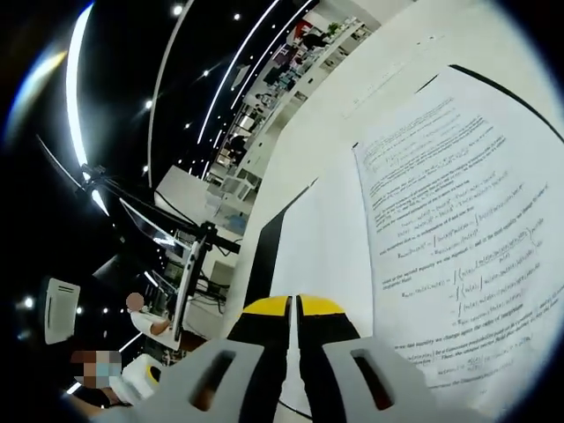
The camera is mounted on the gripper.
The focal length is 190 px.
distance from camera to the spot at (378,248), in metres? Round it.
0.13 metres.
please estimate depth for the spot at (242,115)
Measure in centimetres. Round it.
506 centimetres.
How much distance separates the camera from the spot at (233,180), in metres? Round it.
3.03 metres.
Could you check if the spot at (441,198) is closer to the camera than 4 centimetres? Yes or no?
No.
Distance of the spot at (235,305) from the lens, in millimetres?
376 millimetres.
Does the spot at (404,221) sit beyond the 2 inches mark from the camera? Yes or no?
Yes.
